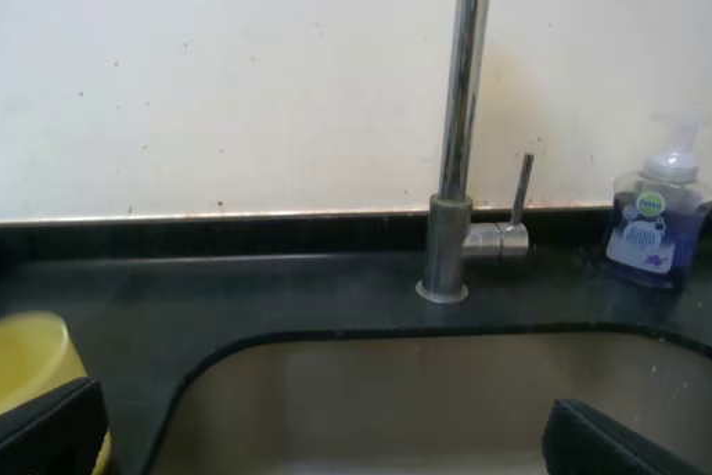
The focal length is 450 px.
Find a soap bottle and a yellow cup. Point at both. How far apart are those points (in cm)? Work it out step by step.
Soap bottle: at (664, 202), depth: about 35.6 cm
Yellow cup: at (11, 360), depth: about 23.6 cm
Gap across the image: about 44.5 cm
Depth gap = 35.6 - 23.6 = 12.0 cm
Straight-line distance = sqrt(gap across the image^2 + depth gap^2) = sqrt(44.5^2 + 12.0^2) = 46.1 cm
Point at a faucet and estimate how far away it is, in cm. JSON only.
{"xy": [457, 241], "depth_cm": 35.5}
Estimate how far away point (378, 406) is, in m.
0.360
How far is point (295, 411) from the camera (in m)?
0.357
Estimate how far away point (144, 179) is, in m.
0.422
